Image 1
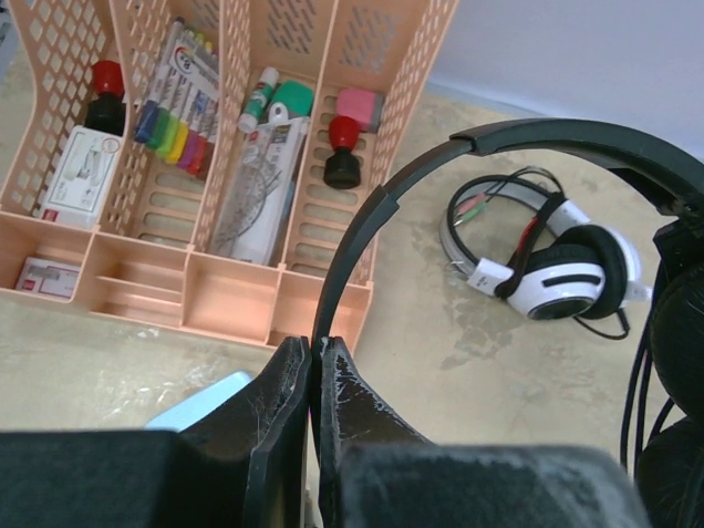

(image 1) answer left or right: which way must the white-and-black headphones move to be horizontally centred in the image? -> left
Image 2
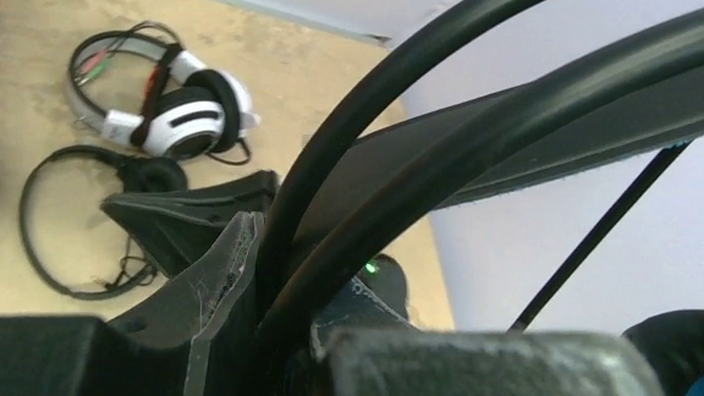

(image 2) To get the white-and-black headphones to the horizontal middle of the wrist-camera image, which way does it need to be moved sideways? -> right
